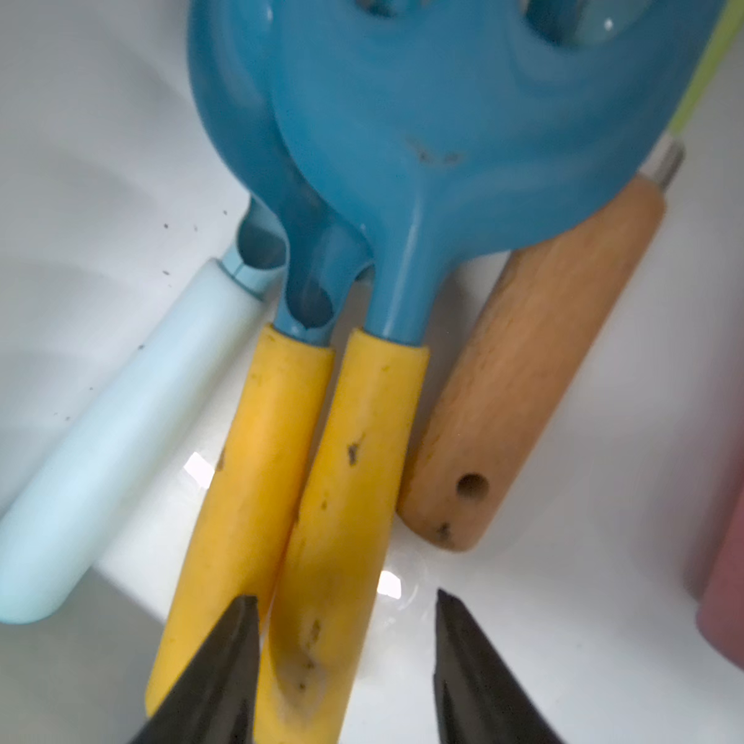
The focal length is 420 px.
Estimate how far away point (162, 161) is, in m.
0.097
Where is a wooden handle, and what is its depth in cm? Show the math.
Location: (560, 283)
Edges: (476, 324), (571, 379)
Apparent size = √((571 − 476)² + (379 − 324)²) = 110 px
Real size ≈ 2.2 cm
Depth = focal length × real size ÷ apparent size = 420 × 2.2 ÷ 110 = 8.4 cm
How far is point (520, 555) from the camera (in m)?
0.113
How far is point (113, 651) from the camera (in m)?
0.122
